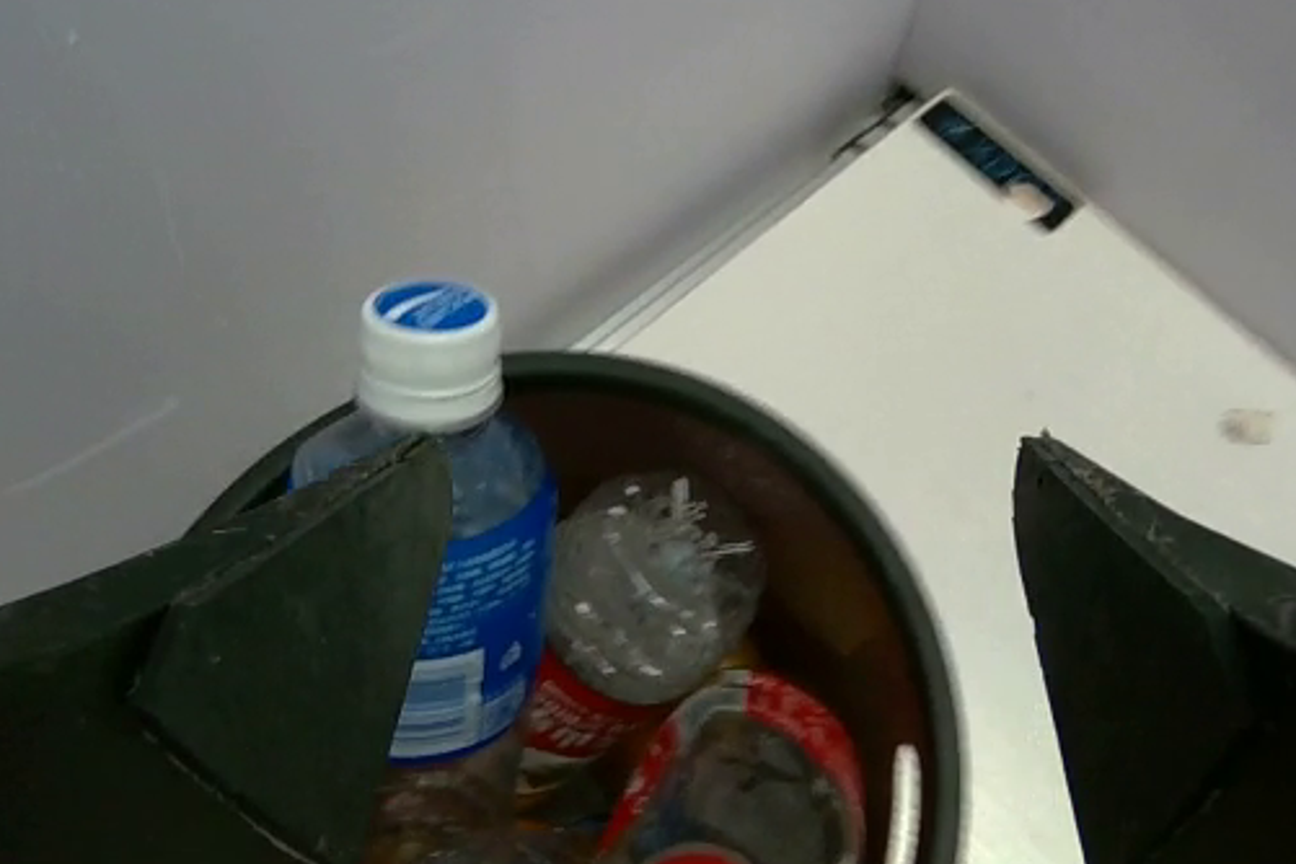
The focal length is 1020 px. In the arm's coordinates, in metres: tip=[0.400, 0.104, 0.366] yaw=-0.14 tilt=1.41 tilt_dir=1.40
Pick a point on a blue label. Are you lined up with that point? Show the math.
Blue label: at (482, 642)
Going straight down, the gripper lands at: (650, 678)
Offset right in the image ≈ -0.042 m
Offset up in the image ≈ -0.003 m
Image right, in the arm's axes = (cos(yaw), sin(yaw)) = (cos(-0.14), sin(-0.14)) = (0.990, -0.140)
Image up, in the arm's axes = (-sin(yaw), cos(yaw)) = (0.140, 0.990)
Move = offset right * image right + offset up * image up = -0.042 * (0.990, -0.140) + (-0.003) * (0.140, 0.990) = (-0.042, 0.003) m
Goal = tip + move = (0.400, 0.104) + (-0.042, 0.003) = (0.358, 0.107) m
Distance to move = sqrt((-0.042)^2 + 0.003^2) = 0.042 m
Lined up (within 0.02 m)? 0.042 >= 0.02, so no
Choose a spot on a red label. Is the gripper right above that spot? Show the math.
Red label: at (572, 723)
Going straight down, the gripper lands at: (650, 678)
Offset right in the image ≈ -0.021 m
Offset up in the image ≈ -0.009 m
Image right, in the arm's axes = (cos(yaw), sin(yaw)) = (cos(-0.14), sin(-0.14)) = (0.990, -0.140)
Image up, in the arm's axes = (-sin(yaw), cos(yaw)) = (0.140, 0.990)
Move = offset right * image right + offset up * image up = -0.021 * (0.990, -0.140) + (-0.009) * (0.140, 0.990) = (-0.022, -0.006) m
Goal = tip + move = (0.400, 0.104) + (-0.022, -0.006) = (0.378, 0.098) m
Distance to move = sqrt((-0.022)^2 + (-0.006)^2) = 0.023 m
Lined up (within 0.02 m)? 0.023 >= 0.02, so no
